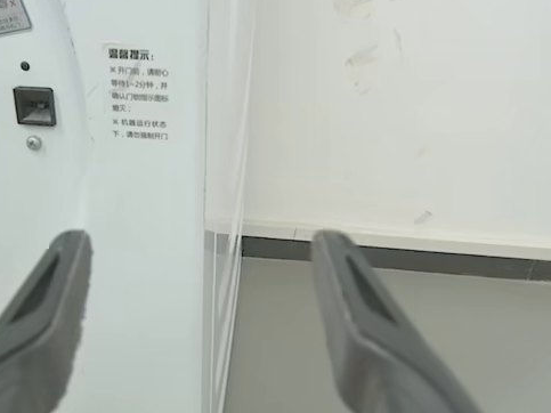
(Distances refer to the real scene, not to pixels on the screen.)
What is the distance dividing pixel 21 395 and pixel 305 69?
2.751 feet

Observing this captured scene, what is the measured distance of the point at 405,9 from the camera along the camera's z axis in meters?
0.827

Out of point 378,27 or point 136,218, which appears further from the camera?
point 378,27

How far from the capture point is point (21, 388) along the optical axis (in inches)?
2.88

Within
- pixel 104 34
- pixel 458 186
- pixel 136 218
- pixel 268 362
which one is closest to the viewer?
pixel 104 34

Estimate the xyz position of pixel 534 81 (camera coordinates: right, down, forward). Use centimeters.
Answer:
(36.5, -17.9, 86.3)

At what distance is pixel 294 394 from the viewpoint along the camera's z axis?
2.495 ft

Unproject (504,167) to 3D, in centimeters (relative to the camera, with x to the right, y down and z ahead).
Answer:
(34.8, -6.0, 92.4)

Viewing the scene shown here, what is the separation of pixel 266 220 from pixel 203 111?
71.8 centimetres

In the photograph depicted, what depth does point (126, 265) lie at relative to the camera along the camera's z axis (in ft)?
1.072

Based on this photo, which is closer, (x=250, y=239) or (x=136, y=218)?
(x=136, y=218)

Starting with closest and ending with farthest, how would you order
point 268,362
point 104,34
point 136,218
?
point 104,34 < point 136,218 < point 268,362

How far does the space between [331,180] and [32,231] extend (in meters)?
0.664

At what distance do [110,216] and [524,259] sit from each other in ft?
2.776

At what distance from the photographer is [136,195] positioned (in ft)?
0.998

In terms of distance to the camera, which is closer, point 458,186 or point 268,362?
point 268,362

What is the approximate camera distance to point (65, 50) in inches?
11.21

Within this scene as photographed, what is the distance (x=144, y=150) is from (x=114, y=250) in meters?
0.068

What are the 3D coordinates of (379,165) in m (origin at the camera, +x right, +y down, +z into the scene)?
(0.162, -0.065, 0.937)

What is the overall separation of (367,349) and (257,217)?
903 millimetres

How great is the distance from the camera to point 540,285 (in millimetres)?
1012

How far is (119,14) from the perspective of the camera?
25.8 cm

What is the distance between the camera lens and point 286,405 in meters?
0.745
